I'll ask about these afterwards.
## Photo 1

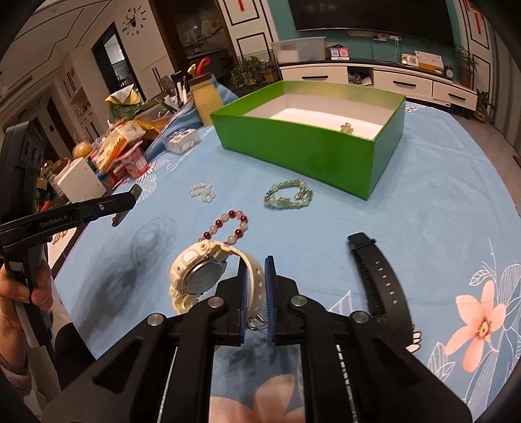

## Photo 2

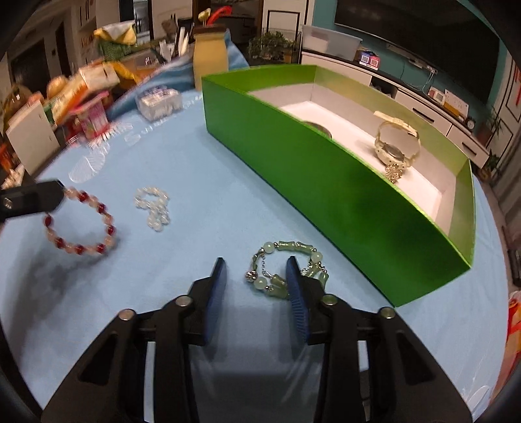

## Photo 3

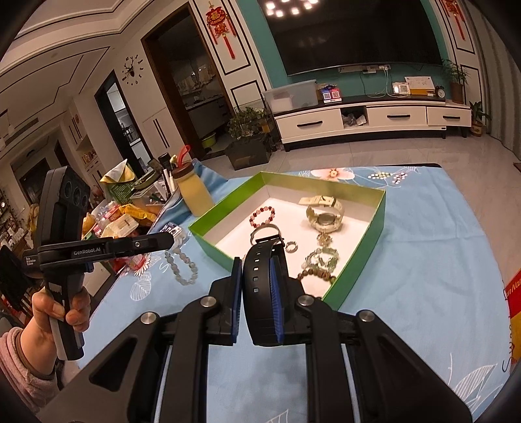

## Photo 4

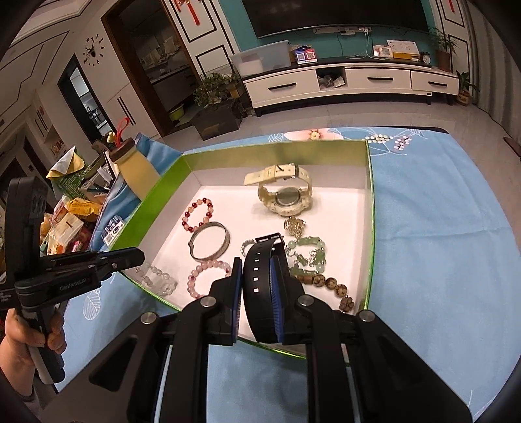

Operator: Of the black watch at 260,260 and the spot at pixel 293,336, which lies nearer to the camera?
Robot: The spot at pixel 293,336
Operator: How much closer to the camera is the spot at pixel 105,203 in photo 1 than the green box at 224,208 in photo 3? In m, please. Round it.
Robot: 0.25 m
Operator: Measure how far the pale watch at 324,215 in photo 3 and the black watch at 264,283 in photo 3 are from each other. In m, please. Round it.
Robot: 0.26 m
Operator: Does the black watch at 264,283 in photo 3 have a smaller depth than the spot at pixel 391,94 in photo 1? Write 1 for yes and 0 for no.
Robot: 1
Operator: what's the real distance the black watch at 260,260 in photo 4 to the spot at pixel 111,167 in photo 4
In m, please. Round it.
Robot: 0.45 m
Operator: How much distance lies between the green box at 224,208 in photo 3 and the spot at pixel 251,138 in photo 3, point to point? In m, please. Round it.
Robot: 1.60 m
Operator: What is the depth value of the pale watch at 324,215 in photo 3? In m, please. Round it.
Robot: 0.34 m
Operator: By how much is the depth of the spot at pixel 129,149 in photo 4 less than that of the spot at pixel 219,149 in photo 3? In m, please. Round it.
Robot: 2.54 m
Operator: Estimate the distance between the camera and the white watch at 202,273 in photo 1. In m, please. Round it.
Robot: 0.12 m
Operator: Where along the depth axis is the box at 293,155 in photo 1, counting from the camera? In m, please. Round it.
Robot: 0.24 m
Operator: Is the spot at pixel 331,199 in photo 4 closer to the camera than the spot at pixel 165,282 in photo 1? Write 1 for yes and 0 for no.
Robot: 0
